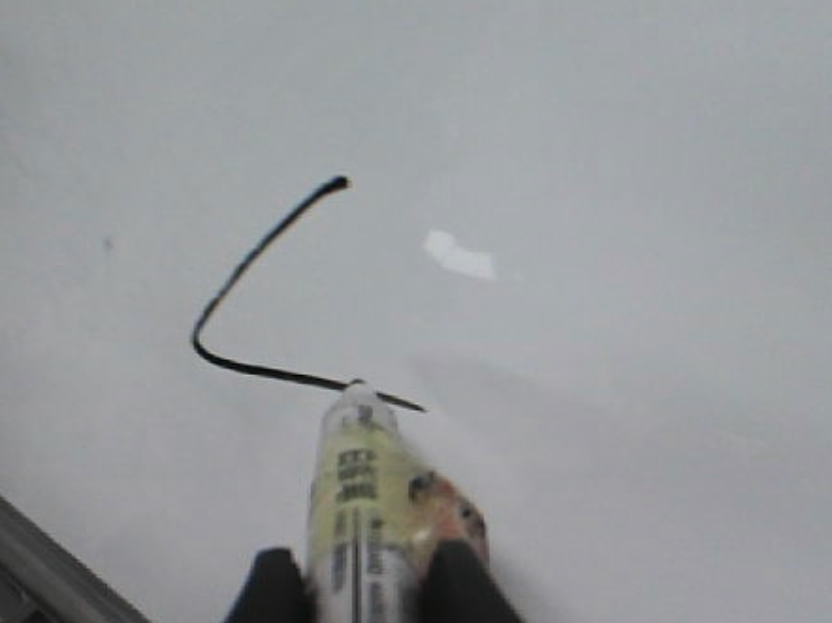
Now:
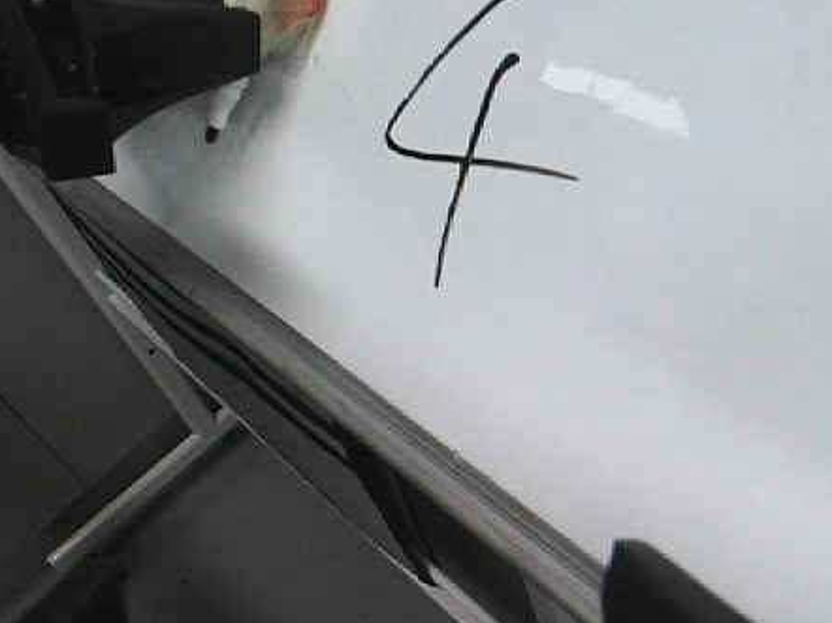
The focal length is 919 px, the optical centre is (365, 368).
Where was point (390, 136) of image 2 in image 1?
[198, 341]
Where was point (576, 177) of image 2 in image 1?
[420, 404]
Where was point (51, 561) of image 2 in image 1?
out of view
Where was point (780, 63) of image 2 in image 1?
[652, 290]
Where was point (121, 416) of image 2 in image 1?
out of view
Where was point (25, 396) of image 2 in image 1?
out of view
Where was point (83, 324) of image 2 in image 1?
out of view
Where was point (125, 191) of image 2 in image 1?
out of view
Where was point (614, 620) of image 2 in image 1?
on the gripper
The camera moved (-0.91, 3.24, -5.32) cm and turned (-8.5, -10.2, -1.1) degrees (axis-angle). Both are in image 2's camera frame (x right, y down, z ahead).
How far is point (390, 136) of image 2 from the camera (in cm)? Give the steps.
Same point in image 1: (198, 341)
Lens distortion: small
Without the rotation = (198, 341) rotated by (8.5, 10.2, 1.1) degrees = (364, 202)
Parallax in y = 202 - 136 = 66 px
Pixels from centre = 202 - 368 = -166 px
Depth = (focal length · move down - pixels from centre · move ahead) / parallax = (919 · 3.24 - (-166) · (-5.32)) / 66 = (2977.56 - 883.12) / 66 = 2094.44 / 66 = 31.7 cm
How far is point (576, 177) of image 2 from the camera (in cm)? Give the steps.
Same point in image 1: (420, 404)
Lens distortion: small
Without the rotation = (420, 404) rotated by (8.5, 10.2, 1.1) degrees = (589, 269)
Parallax in y = 269 - 177 = 92 px
Pixels from centre = 269 - 368 = -99 px
Depth = (focal length · move down - pixels from centre · move ahead) / parallax = (919 · 3.24 - (-99) · (-5.32)) / 92 = (2977.56 - 526.68) / 92 = 2450.88 / 92 = 26.6 cm
